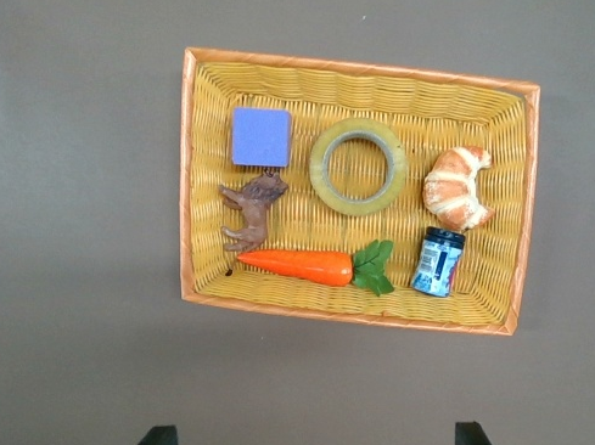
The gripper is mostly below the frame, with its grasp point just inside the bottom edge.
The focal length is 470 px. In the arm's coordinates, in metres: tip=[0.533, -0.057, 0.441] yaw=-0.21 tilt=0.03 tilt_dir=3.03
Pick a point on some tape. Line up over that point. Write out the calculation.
Tape: at (323, 167)
Going straight down, the gripper lands at: (347, 269)
Offset right in the picture ≈ -0.026 m
Offset up in the picture ≈ 0.120 m
Picture right, in the arm's axes = (cos(yaw), sin(yaw)) = (cos(-0.21), sin(-0.21)) = (0.978, -0.208)
Picture up, in the arm's axes = (-sin(yaw), cos(yaw)) = (0.208, 0.978)
Move = offset right × picture right + offset up × picture up = -0.026 × (0.978, -0.208) + 0.120 × (0.208, 0.978) = (0.000, 0.123) m
Goal = tip + move = (0.533, -0.057) + (0.000, 0.123) = (0.533, 0.066) m
Length of the move = √(0.000² + 0.123²) = 0.123 m
Already lined up (within 0.02 m)? 0.123 ≥ 0.02, so no
